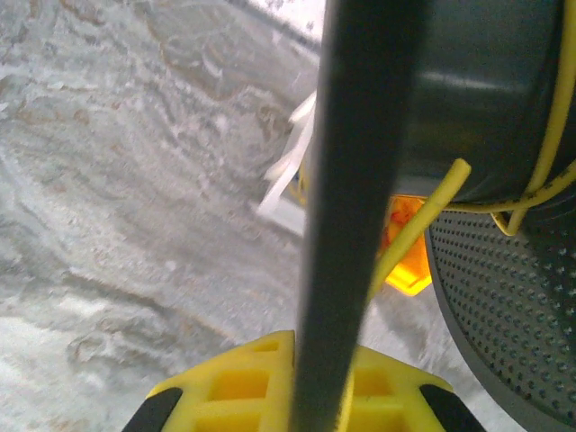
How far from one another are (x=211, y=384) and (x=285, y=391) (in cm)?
1.5

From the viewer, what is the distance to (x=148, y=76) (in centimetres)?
37.9

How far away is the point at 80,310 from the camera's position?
1.006ft

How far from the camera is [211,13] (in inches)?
17.05

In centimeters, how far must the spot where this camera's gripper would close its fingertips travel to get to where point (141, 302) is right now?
28.2

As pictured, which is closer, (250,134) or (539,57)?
(539,57)

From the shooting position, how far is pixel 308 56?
0.496 metres

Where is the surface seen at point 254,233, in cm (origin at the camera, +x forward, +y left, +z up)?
(40.1, 4.3, -1.9)

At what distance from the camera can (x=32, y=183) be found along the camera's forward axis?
1.012 ft

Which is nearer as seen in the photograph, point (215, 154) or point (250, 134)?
point (215, 154)

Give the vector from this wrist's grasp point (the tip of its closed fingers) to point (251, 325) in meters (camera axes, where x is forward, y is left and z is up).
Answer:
(0.285, 0.045, -0.081)

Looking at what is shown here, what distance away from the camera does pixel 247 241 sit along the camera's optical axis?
1.296ft

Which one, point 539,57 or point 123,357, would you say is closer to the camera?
point 539,57

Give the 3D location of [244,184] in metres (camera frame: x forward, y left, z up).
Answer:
(0.407, 0.055, 0.037)

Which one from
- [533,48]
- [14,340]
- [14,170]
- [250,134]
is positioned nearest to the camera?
[533,48]

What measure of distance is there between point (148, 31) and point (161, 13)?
3.1 cm

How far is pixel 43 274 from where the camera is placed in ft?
0.981

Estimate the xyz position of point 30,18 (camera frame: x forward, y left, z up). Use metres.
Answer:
(0.334, 0.250, 0.189)

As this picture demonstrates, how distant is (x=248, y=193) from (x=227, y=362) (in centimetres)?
34.1

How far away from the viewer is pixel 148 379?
0.321 meters

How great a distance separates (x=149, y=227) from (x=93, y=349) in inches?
4.68

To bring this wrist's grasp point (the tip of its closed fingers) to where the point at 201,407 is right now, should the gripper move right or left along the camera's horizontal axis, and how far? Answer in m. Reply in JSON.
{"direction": "left", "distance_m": 0.017}

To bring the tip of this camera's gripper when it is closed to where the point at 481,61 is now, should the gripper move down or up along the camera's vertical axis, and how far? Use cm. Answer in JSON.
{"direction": "up", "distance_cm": 7.1}

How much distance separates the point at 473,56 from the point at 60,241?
342mm

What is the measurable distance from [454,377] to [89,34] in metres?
0.628

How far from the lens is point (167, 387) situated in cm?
6.5

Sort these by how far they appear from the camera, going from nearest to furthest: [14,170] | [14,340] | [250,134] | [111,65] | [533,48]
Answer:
[533,48] → [14,340] → [14,170] → [111,65] → [250,134]
